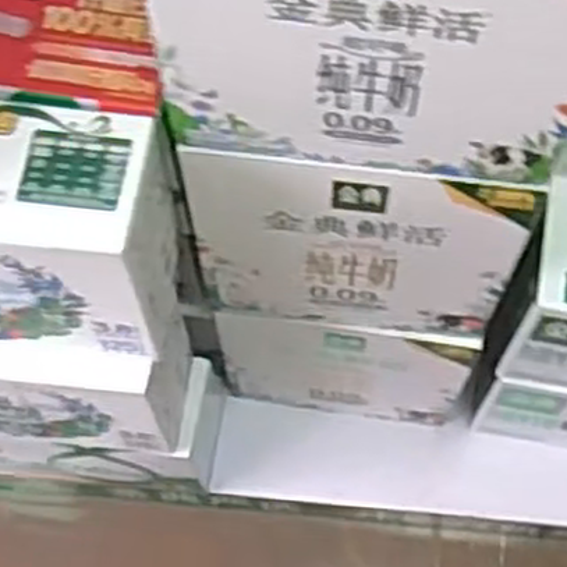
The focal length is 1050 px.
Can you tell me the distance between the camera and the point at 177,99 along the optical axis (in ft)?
2.218

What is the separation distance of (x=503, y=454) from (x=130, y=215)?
703 mm

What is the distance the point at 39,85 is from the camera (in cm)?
72.0

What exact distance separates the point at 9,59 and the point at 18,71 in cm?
1.2

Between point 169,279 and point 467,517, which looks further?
point 467,517

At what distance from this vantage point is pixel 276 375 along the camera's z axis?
1.201 metres

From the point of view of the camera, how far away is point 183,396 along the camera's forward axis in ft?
3.403

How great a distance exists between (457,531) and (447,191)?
0.682m

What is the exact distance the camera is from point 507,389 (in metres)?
1.079

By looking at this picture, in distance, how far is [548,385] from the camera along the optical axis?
1049mm

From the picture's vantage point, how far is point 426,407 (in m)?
1.197

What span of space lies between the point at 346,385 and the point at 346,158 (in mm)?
490

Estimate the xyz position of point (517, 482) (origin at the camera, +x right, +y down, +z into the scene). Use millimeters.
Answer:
(278, 236, 1237)

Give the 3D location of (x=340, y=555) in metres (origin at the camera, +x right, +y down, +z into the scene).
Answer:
(0.071, 0.331, 1.291)

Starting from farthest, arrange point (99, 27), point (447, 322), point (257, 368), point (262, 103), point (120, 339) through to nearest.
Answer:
point (257, 368) > point (447, 322) > point (120, 339) > point (99, 27) > point (262, 103)

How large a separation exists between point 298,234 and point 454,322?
206 millimetres

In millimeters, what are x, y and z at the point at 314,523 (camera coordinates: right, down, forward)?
(39, 293, 1298)

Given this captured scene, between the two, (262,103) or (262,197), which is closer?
(262,103)

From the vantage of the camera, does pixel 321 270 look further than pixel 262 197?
Yes

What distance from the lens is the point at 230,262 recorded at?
0.888 m

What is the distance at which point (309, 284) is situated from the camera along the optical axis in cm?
90.7

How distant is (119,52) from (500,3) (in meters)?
0.294

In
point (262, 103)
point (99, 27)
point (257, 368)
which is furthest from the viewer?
point (257, 368)
